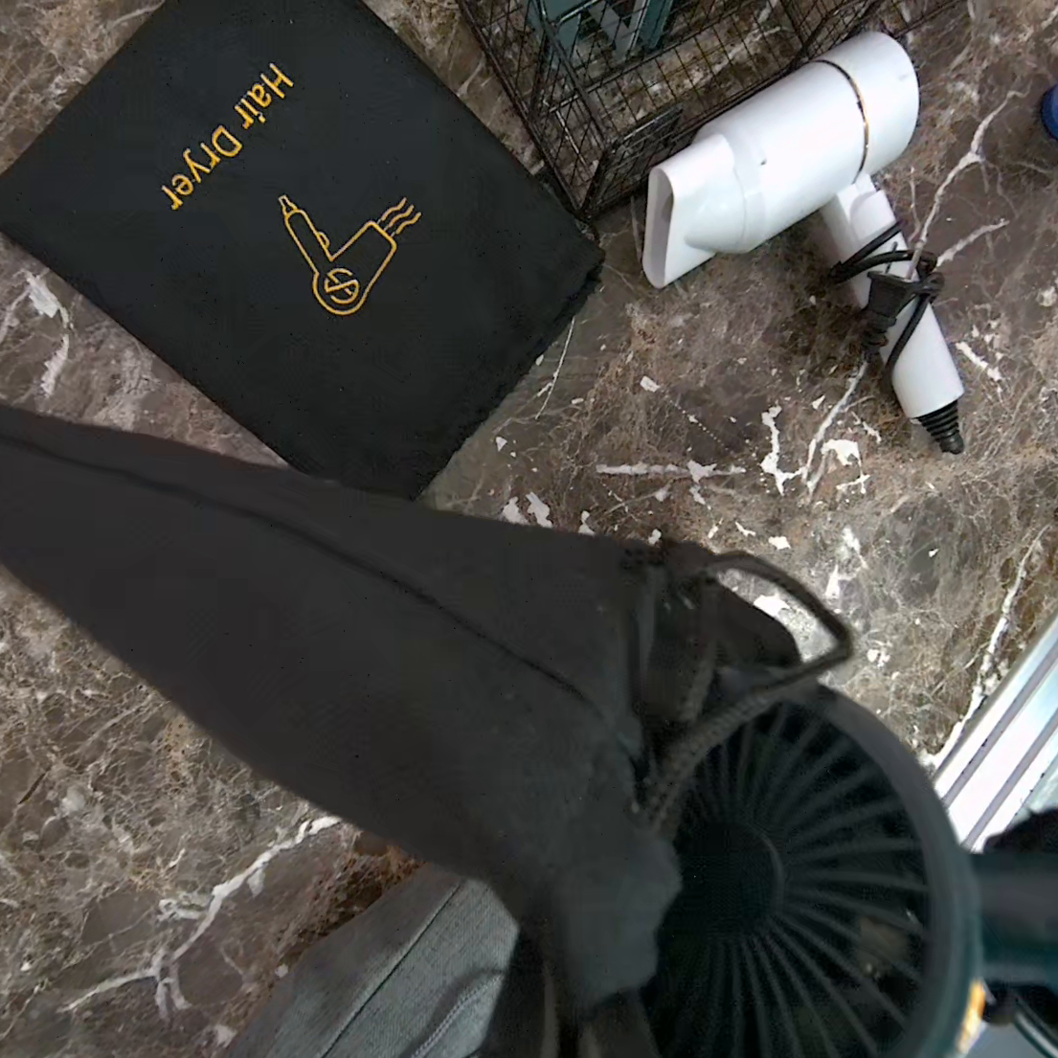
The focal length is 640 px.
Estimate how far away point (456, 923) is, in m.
0.288
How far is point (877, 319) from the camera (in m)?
0.369
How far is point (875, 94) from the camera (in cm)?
34.2
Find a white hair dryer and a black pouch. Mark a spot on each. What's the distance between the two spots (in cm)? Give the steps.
White hair dryer: pixel (786, 157), depth ≈ 33.5 cm
Black pouch: pixel (269, 193), depth ≈ 33.9 cm
Difference in the image plane ≈ 27.2 cm
Depth difference = 33.9 − 33.5 = 0.4 cm
Distance = √(difference in the image plane² + depth difference²) = √(27.2² + 0.4²) = 27.2 cm
